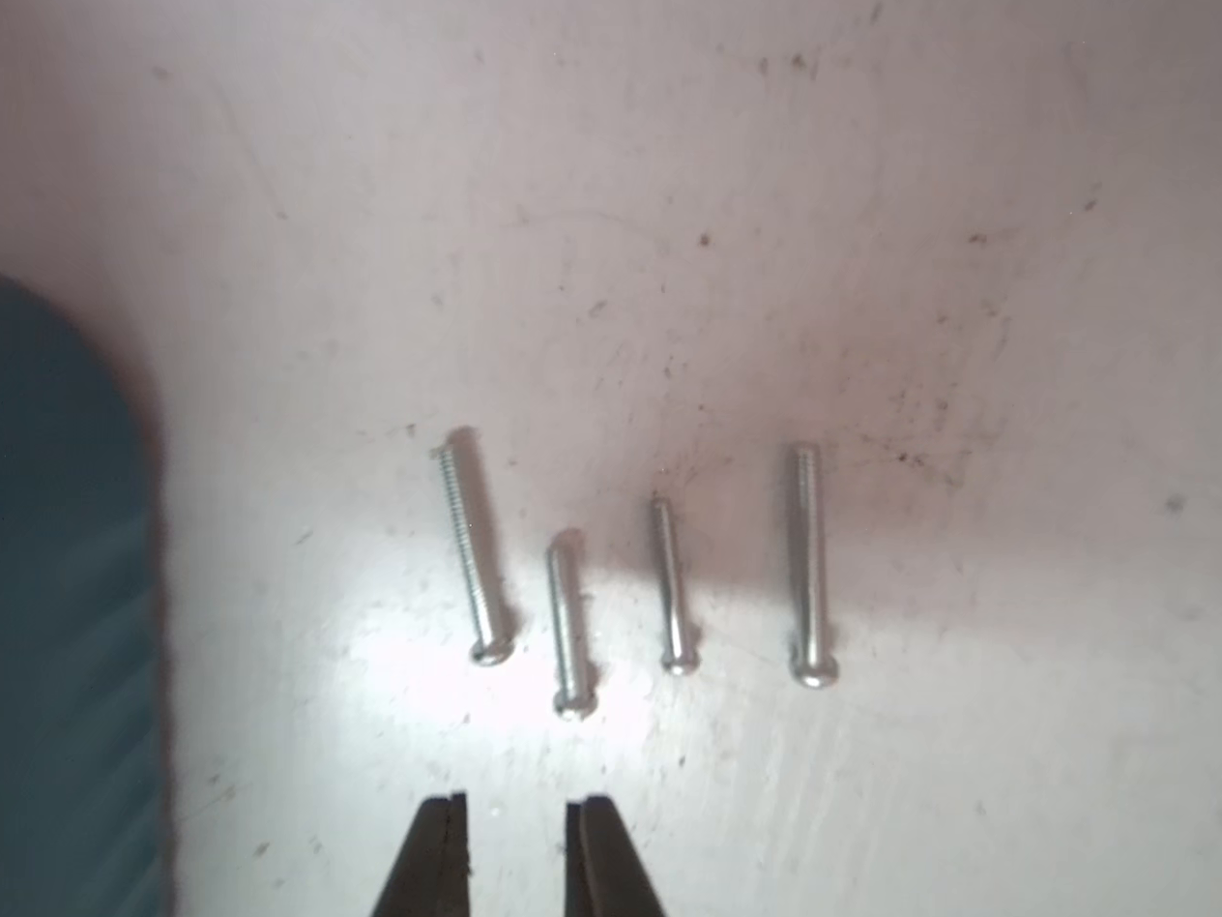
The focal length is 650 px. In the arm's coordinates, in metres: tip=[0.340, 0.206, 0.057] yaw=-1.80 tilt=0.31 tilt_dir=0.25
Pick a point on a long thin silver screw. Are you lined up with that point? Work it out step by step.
Long thin silver screw: at (815, 666)
Spot straight below the gripper: (574, 684)
Gap right in the picture ~ 0.047 m
Gap up in the picture ~ 0.009 m
Picture right, in the arm's axes = (cos(yaw), sin(yaw)) = (cos(-1.80), sin(-1.80)) = (-0.227, -0.974)
Picture up, in the arm's axes = (-sin(yaw), cos(yaw)) = (0.974, -0.227)
Move = gap right * picture right + gap up * picture up = 0.047 * (-0.227, -0.974) + 0.009 * (0.974, -0.227) = (-0.002, -0.048) m
Target = tip + move = (0.340, 0.206) + (-0.002, -0.048) = (0.338, 0.158) m
Distance to move = sqrt((-0.002)**2 + (-0.048)**2) = 0.048 m
Lined up (within 0.02 m)? 0.048 >= 0.02, so no
